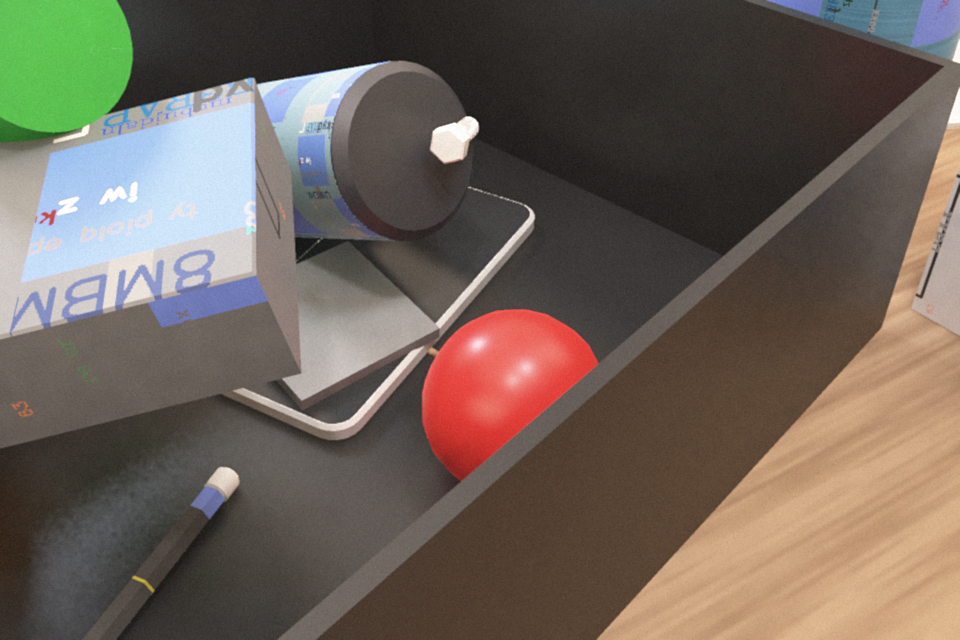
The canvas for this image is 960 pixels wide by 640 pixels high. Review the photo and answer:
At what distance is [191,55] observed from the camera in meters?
0.481

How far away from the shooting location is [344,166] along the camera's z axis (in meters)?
0.374

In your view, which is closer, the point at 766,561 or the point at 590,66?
the point at 766,561

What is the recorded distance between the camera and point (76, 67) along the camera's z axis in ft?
1.025

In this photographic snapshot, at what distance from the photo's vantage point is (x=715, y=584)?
1.144ft

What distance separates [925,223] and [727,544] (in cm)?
21.9

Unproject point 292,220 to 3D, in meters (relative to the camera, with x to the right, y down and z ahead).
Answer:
(-0.057, -0.030, 0.324)

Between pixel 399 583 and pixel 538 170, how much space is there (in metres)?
0.339

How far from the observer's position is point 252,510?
36.9 centimetres

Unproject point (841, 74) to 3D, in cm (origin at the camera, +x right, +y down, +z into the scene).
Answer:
(13.2, -9.0, 39.0)

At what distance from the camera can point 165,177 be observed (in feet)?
0.948

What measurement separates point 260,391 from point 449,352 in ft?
0.301

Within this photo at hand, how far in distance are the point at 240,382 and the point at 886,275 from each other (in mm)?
257

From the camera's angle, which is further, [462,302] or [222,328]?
[462,302]

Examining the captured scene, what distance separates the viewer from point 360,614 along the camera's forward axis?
0.208 meters

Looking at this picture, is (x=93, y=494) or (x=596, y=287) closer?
(x=93, y=494)

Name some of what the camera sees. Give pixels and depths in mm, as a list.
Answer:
- can (368, 151): 379 mm
- bolt (453, 140): 381 mm

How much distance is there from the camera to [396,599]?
217 millimetres
